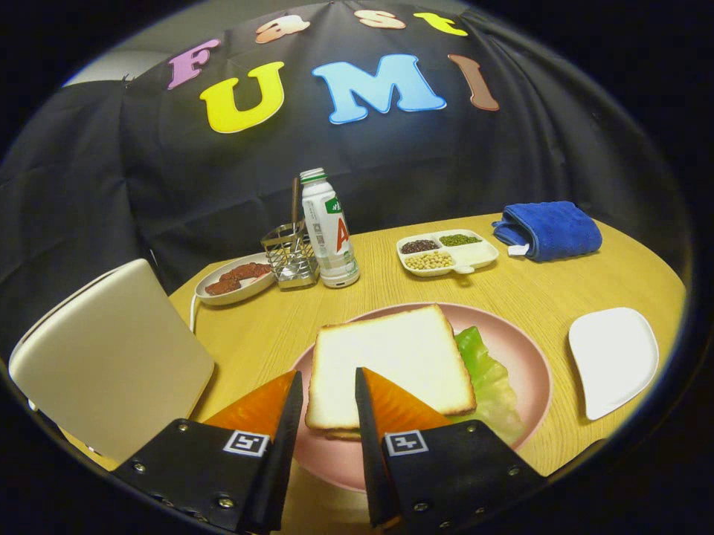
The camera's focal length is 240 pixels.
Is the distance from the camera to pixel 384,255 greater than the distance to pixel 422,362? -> yep
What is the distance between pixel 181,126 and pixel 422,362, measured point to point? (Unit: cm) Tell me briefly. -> roughly 103.4 cm
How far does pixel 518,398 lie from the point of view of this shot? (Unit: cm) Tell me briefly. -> 13.0 cm, roughly.
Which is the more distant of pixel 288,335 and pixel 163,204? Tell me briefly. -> I think pixel 163,204.
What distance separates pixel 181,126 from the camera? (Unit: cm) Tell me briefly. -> The camera is 56.0 cm from pixel 181,126.
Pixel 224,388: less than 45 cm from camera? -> yep
